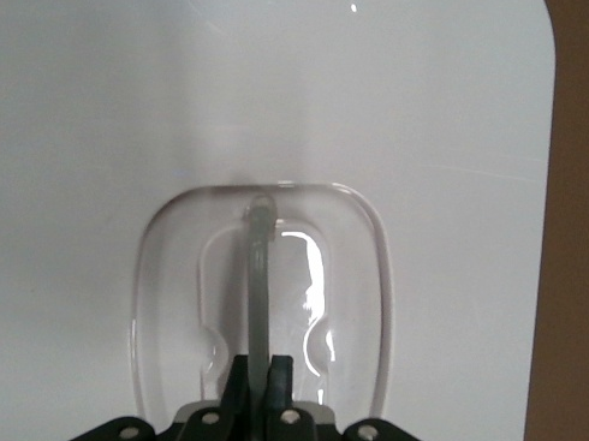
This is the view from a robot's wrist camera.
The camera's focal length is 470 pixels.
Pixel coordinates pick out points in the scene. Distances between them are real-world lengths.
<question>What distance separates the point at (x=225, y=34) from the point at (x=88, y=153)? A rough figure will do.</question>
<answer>About 6 centimetres</answer>
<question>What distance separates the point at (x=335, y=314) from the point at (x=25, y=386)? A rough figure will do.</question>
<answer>About 12 centimetres</answer>
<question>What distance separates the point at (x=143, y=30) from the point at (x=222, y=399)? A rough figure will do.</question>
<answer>About 12 centimetres</answer>
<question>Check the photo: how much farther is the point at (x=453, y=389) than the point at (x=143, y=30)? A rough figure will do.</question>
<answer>About 5 centimetres</answer>
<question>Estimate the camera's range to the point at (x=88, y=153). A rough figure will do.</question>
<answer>About 16 centimetres</answer>
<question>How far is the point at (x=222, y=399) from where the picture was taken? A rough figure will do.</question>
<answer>About 13 centimetres</answer>
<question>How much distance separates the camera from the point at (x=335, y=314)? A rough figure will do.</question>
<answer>About 19 centimetres</answer>
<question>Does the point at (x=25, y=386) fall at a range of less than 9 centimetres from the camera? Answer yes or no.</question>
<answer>No</answer>
